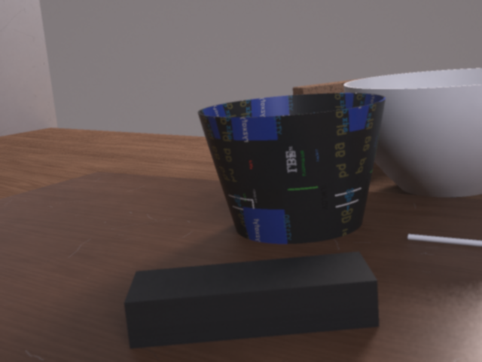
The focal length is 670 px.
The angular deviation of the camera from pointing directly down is 78°.
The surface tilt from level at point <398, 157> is 59°.
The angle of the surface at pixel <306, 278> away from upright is 90°.
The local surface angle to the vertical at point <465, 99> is 3°.
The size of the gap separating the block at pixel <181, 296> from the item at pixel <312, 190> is 7 centimeters.
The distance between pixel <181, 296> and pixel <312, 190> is 12 centimeters.
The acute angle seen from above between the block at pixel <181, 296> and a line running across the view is 1°.
